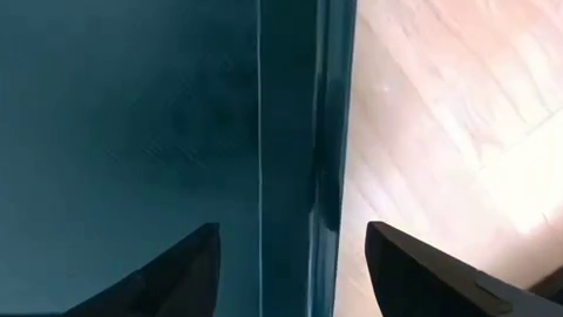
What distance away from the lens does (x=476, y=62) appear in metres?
0.108

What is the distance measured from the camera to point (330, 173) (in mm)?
116

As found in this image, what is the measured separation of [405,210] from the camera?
123 mm

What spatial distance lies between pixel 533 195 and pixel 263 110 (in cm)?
9.3

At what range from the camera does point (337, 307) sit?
0.135 metres

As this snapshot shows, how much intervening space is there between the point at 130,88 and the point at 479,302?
3.66 inches

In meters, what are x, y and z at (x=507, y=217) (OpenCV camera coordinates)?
(0.074, 0.020, 0.130)

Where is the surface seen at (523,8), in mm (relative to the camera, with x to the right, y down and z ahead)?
(63, -39, 104)

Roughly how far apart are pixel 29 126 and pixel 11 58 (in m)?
0.018

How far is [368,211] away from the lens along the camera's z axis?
0.122 metres

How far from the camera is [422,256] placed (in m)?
0.081

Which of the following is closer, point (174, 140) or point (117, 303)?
point (117, 303)

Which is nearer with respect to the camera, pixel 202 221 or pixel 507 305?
pixel 507 305

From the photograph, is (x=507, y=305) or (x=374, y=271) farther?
(x=374, y=271)

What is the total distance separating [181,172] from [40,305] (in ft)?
0.229

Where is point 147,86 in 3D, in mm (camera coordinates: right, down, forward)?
(-37, -20, 101)

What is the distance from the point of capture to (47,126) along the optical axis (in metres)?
0.101

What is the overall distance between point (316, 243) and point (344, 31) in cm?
6.6

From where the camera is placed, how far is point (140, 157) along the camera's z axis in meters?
0.108

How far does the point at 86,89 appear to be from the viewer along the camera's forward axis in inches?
3.92

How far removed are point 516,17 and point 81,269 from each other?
0.485 ft
